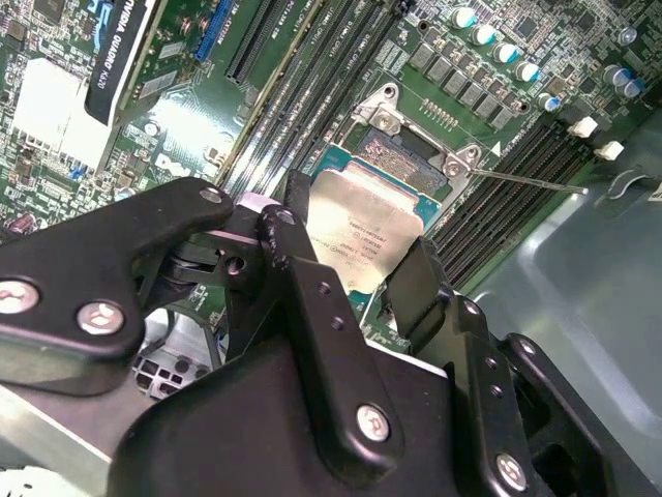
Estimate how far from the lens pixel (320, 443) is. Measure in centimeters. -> 6.0 centimeters
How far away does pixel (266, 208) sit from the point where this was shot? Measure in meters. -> 0.114 meters
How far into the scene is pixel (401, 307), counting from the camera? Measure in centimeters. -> 14.1 centimeters
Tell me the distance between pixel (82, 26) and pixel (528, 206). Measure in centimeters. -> 24.9 centimeters
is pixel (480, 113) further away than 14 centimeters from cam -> yes
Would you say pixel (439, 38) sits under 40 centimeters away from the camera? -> yes
